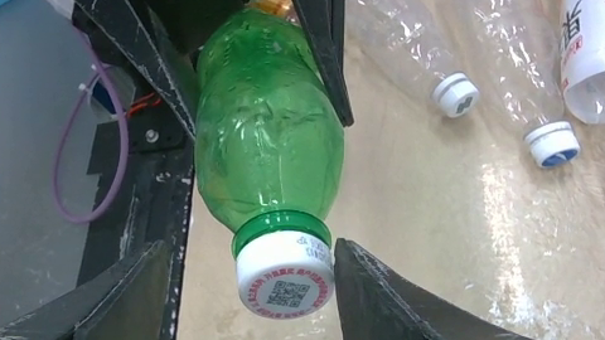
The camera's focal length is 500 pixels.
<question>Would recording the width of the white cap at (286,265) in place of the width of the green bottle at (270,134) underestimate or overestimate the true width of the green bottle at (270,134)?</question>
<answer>underestimate</answer>
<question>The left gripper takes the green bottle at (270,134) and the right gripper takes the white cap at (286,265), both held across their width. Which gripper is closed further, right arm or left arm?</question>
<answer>right arm</answer>
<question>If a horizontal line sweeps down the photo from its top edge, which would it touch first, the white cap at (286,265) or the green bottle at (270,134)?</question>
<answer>the green bottle</answer>
